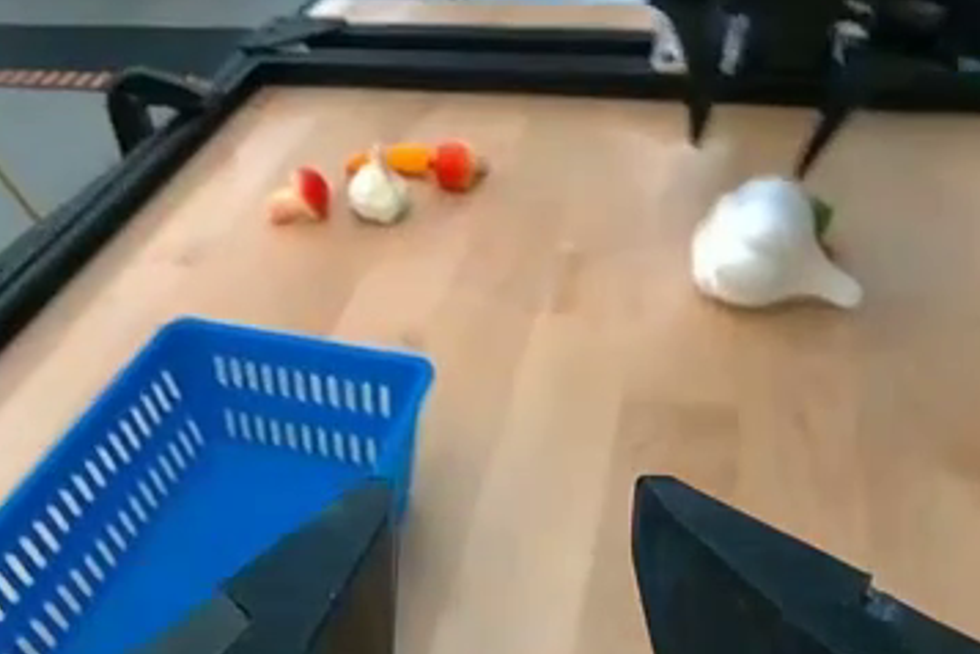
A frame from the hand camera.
How far ahead of the fingertips is the blue basket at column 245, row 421, measured along the gripper's pointing direction?
a: 23.5 cm
b: 39.9 cm

a: 23.5 cm

gripper has to go right for the blue basket?
a: No
b: Yes

a: No

In gripper-forward terms, how far away is the garlic bulb at column 764, row 262 from the tips?
a: 28.3 cm
b: 18.8 cm

a: 28.3 cm

Could you tell me how far to the left or right the garlic bulb at column 764, row 262 is from the fingers?
a: left 13.0 cm
b: right 13.0 cm

b: right 13.0 cm

